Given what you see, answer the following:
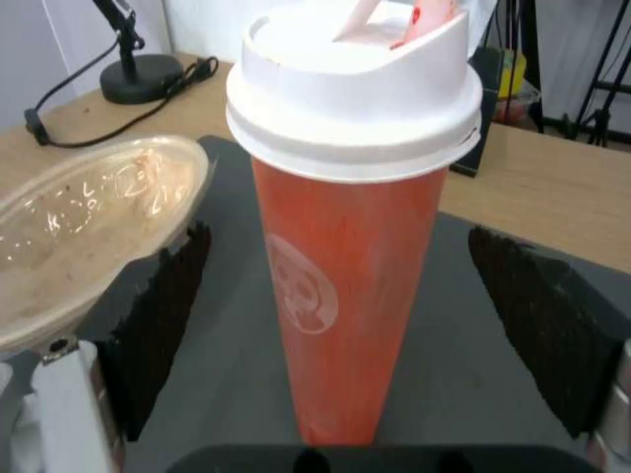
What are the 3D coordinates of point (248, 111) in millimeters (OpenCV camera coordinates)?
(-18, -25, 84)

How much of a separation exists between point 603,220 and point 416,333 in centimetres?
28.6

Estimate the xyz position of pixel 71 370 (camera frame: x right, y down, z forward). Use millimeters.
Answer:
(-50, 21, 65)

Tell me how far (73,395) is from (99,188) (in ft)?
0.960

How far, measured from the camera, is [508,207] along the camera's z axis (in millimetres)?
384

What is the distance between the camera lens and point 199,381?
233 mm

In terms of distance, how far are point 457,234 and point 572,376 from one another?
281 millimetres

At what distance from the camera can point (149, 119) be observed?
20.49 inches

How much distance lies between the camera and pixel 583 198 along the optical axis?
0.399m

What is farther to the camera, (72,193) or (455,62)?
(72,193)

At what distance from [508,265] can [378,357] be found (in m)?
0.056

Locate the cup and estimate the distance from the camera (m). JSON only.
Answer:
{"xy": [348, 262], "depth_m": 0.098}

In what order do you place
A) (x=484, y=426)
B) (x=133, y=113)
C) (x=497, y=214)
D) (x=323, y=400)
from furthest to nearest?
(x=133, y=113)
(x=497, y=214)
(x=484, y=426)
(x=323, y=400)

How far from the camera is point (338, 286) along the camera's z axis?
0.104 metres

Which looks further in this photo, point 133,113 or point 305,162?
point 133,113

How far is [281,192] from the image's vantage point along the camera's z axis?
92 millimetres

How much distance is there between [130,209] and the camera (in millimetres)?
308

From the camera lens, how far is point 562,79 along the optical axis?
96.47 inches
